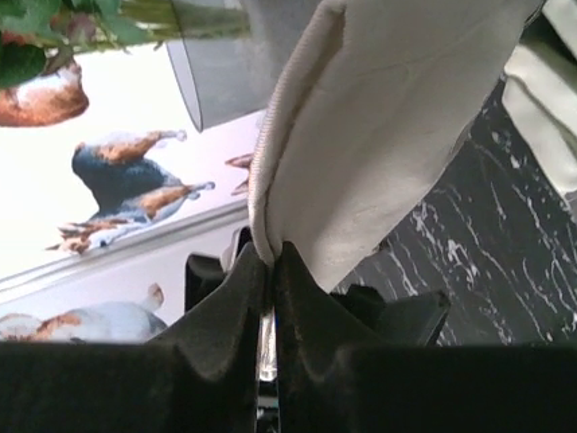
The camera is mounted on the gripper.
**The surface at (69,219) — depth? Roughly is fine.**
Looks like 0.88 metres.

**Tell me the distance from the viewpoint to the surface at (496,260). Roughly is fine.**
Its depth is about 0.41 metres.

**Out of the surface at (420,334) and the surface at (386,133), which is closer in?**
The closer one is the surface at (386,133).

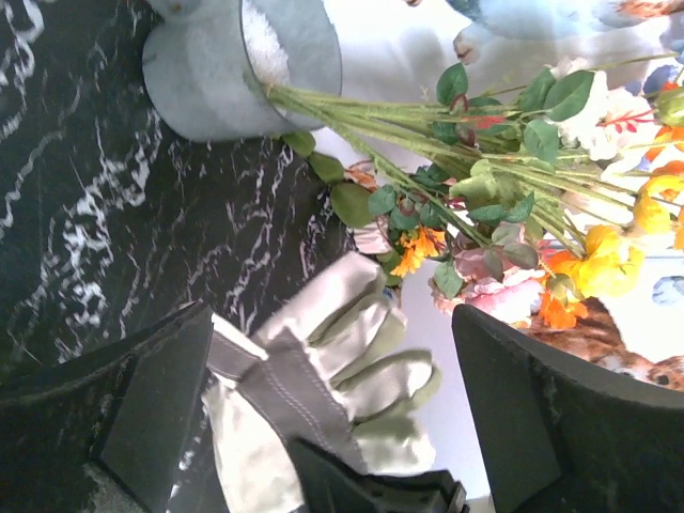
**The surface at (292,175) — depth? Roughly is fine.**
Looks like 0.67 metres.

**Tell me the distance from the viewpoint to the surface at (547,171). Roughly is fine.**
Its depth is about 0.40 metres.

**Out of the surface at (208,498) and the surface at (659,98), which is closer in?**
The closer one is the surface at (659,98).

